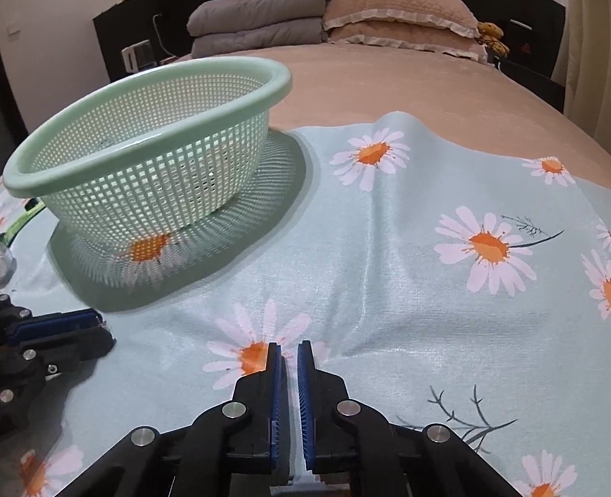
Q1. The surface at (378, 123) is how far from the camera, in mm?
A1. 219

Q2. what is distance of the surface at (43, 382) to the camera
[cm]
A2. 8.4

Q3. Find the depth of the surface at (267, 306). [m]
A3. 0.130

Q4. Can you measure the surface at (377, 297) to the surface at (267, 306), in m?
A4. 0.050

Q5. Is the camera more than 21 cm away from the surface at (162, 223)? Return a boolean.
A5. False

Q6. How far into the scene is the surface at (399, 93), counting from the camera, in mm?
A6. 353

